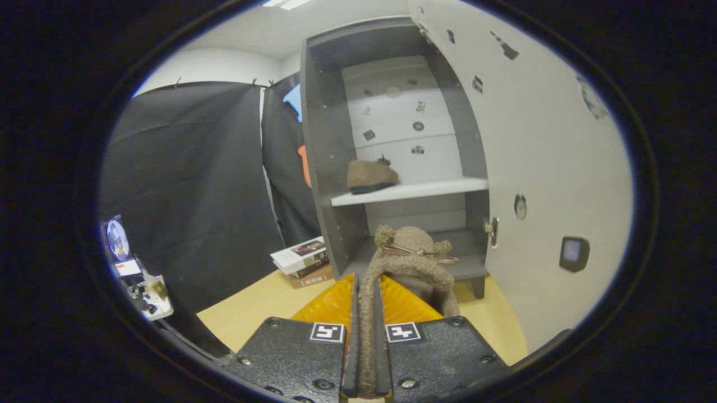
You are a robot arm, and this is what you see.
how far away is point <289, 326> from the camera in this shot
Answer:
6.3 cm
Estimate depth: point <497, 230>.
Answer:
25.3 cm
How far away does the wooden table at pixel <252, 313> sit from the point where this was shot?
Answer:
39.2 cm
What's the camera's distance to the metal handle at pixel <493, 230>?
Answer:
26.5 cm
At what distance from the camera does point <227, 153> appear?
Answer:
81.9 cm
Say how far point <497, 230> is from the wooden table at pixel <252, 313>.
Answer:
67.3 cm
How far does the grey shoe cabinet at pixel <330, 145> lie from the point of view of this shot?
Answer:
43.5 cm
